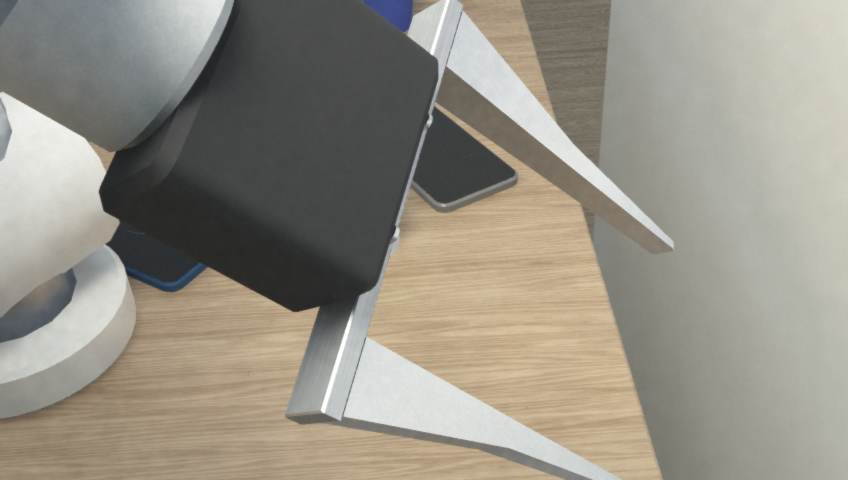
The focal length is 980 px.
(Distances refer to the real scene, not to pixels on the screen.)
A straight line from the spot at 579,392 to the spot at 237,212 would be 15.4 inches long.
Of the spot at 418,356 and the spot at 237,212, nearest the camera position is the spot at 237,212.
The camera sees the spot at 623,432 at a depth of 21.4 inches.
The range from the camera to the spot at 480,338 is 23.9 inches.
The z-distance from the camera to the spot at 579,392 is 22.4 inches.
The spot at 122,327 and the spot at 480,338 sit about 8.7 inches from each other.
